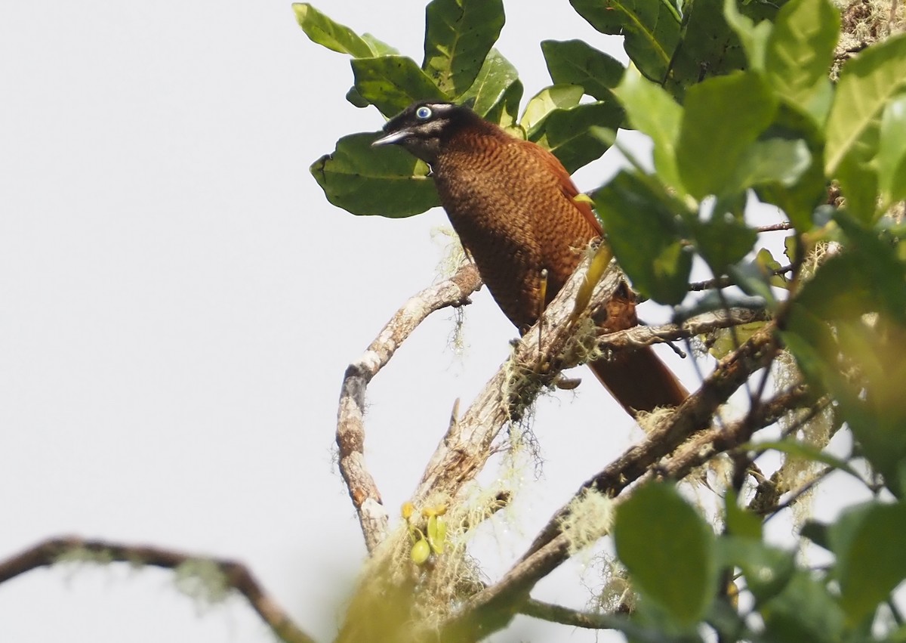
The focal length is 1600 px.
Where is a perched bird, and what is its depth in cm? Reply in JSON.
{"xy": [525, 230], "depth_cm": 91.2}
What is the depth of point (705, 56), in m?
0.76
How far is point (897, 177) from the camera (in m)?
0.46
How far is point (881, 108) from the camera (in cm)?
46.4
